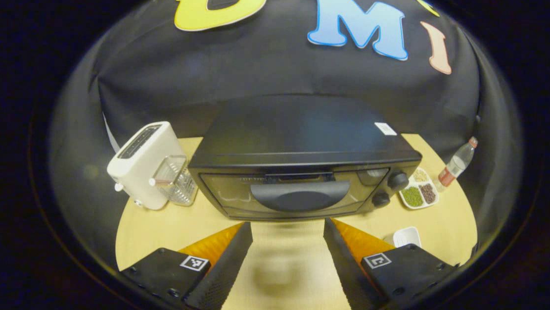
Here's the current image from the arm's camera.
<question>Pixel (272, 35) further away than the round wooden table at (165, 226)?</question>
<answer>Yes</answer>
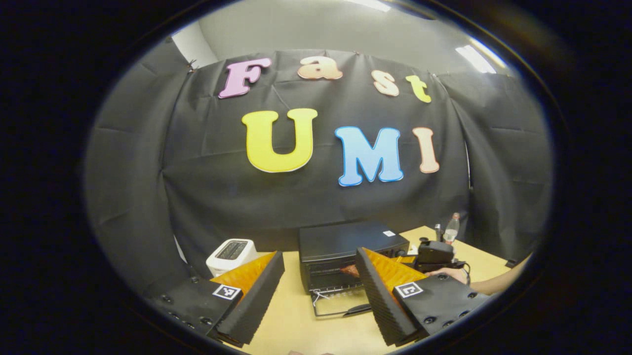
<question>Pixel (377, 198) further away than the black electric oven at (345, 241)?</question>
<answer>Yes</answer>
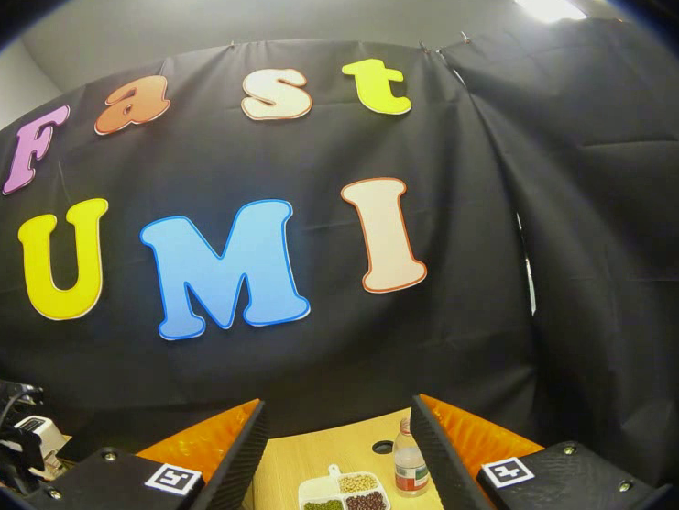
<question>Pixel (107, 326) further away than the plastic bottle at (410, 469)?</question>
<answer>Yes</answer>
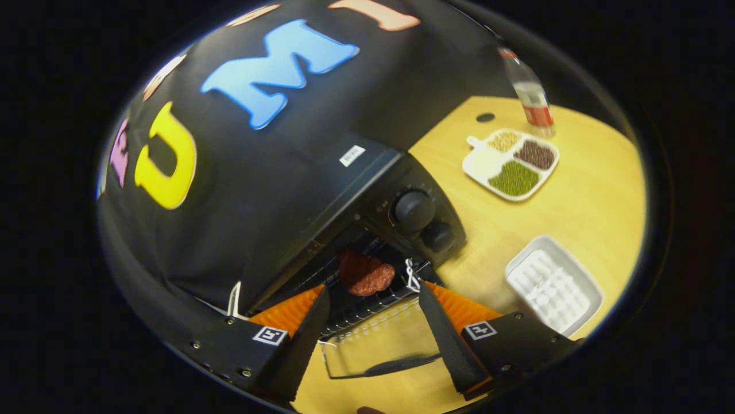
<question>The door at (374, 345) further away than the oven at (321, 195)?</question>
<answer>Yes</answer>
